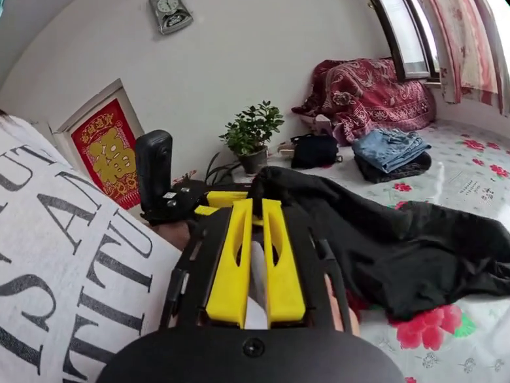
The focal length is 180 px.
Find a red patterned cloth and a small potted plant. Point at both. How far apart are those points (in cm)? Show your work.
Red patterned cloth: at (360, 97), depth ≈ 114.6 cm
Small potted plant: at (251, 130), depth ≈ 122.7 cm
Gap across the image ≈ 92.1 cm
Depth gap = 122.7 - 114.6 = 8.1 cm
Distance = sqrt(gap across the image^2 + depth gap^2) = sqrt(92.1^2 + 8.1^2) = 92.5 cm
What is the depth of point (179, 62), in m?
1.290
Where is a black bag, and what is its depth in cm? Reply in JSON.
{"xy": [310, 152], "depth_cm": 120.4}
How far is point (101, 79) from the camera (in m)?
1.194
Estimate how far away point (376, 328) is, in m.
0.319
